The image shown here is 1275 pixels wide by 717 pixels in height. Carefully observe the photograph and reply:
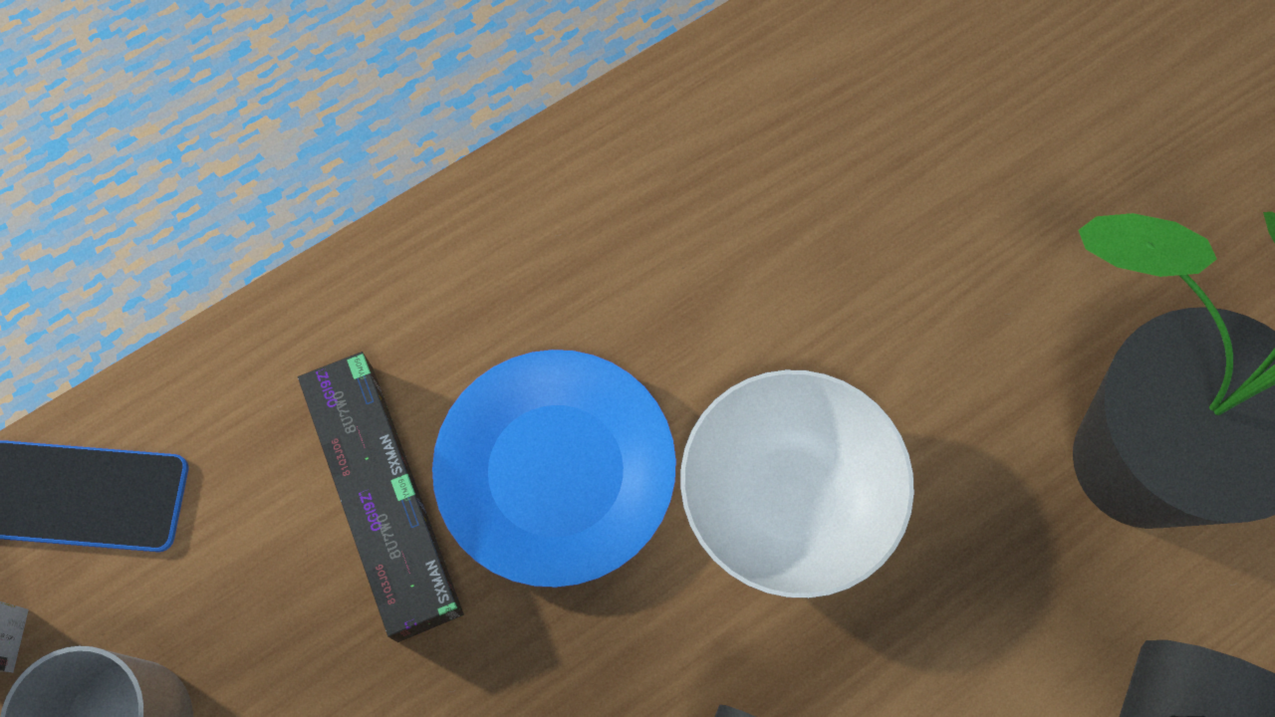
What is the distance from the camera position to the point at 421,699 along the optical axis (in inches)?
34.21

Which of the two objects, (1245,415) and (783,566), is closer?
(1245,415)

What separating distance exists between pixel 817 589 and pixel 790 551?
5.1 centimetres

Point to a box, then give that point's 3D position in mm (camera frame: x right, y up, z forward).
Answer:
[380,498], at (-181, -99, 876)

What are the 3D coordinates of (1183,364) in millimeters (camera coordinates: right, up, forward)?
(355, -4, 809)

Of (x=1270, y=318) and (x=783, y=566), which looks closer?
(x=783, y=566)

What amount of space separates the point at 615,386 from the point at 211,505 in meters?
0.309

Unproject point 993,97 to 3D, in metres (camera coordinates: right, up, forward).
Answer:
(0.292, 0.215, 1.021)

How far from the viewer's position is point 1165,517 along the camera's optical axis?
0.818 meters

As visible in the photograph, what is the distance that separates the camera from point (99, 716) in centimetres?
86.3

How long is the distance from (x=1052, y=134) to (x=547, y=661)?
578mm

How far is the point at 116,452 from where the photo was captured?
0.919 m

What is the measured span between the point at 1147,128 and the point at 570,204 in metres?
0.473

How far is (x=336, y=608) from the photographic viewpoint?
89.0 cm

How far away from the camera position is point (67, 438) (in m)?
0.931

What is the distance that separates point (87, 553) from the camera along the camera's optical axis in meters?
0.904

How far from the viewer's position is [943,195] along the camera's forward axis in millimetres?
993

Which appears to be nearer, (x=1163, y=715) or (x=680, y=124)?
(x=1163, y=715)
